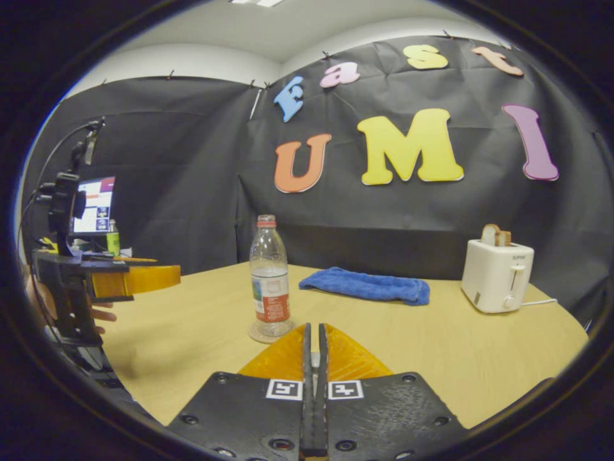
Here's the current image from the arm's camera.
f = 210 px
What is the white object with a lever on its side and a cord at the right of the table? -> A toaster
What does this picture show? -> A wide-angle view over a gripper's jaws shows a wooden table with a clear bottle, a folded blue cloth and a white toaster, in front of black curtains with colourful letters on them.
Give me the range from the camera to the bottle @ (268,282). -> About 10.9 inches from the camera.
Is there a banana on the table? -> No, there isn't.
